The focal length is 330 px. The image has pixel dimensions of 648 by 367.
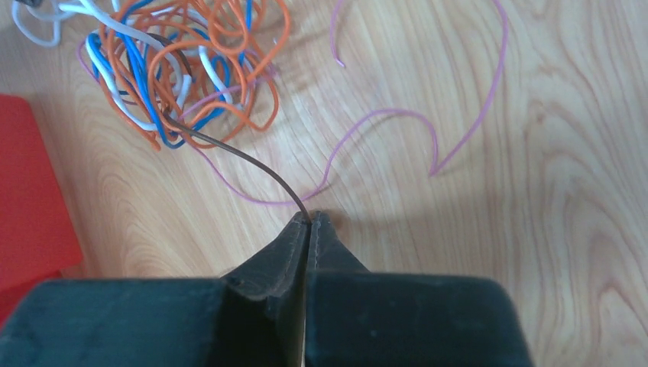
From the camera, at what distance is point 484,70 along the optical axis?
128mm

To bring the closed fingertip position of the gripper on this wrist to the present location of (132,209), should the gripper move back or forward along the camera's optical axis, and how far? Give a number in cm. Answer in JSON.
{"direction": "forward", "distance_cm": 3.1}

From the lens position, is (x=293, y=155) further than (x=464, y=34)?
Yes

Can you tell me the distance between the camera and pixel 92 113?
18.0 cm

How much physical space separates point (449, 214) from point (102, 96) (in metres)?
0.188

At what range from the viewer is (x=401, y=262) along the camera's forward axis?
0.145m

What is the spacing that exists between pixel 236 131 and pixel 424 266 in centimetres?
10.6

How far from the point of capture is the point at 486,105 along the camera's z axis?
0.130m

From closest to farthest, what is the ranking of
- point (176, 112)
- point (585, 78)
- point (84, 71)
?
point (585, 78), point (176, 112), point (84, 71)

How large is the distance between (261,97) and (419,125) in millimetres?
72

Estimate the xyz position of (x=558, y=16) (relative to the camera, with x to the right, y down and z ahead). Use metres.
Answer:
(0.088, -0.061, 0.120)

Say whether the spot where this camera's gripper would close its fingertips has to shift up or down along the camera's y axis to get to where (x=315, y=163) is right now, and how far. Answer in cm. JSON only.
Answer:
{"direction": "up", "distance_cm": 2.6}

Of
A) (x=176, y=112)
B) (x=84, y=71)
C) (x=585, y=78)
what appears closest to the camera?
(x=585, y=78)

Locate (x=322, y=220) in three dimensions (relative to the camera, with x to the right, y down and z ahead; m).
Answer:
(0.001, 0.016, 0.132)

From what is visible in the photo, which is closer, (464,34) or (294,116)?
(464,34)

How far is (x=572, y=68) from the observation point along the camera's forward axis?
121mm

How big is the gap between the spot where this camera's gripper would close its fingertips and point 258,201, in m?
0.028

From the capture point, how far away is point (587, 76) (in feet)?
0.394

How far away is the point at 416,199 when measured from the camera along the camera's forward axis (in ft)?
0.461

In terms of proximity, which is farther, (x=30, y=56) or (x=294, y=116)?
(x=30, y=56)

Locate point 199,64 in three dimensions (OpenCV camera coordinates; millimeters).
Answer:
(-58, -55, 154)

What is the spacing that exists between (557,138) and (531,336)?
82 millimetres

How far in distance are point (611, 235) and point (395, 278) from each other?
5.37 inches

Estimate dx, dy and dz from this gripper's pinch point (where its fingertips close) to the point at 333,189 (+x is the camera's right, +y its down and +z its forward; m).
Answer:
(0.012, -0.014, 0.000)

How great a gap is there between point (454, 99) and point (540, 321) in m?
0.098

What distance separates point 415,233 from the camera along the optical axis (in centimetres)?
14.2

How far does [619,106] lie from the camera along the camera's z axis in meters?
0.118
